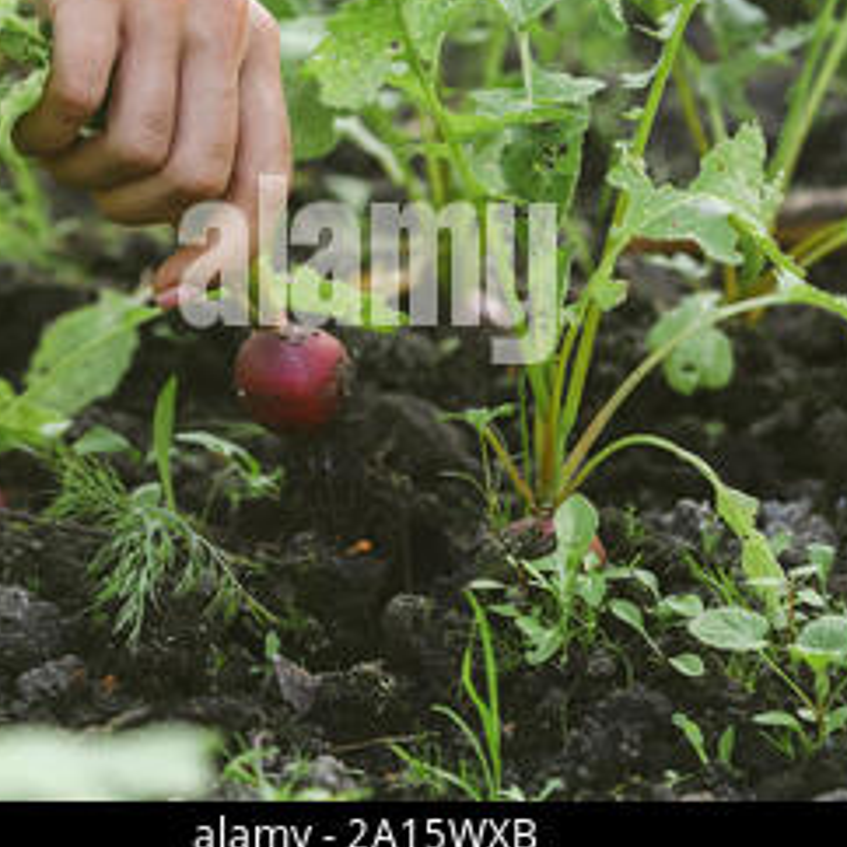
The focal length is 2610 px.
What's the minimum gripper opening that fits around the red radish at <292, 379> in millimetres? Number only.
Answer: 28
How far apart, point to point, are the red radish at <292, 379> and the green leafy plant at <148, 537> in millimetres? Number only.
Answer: 55
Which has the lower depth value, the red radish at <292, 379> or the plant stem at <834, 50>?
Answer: red radish
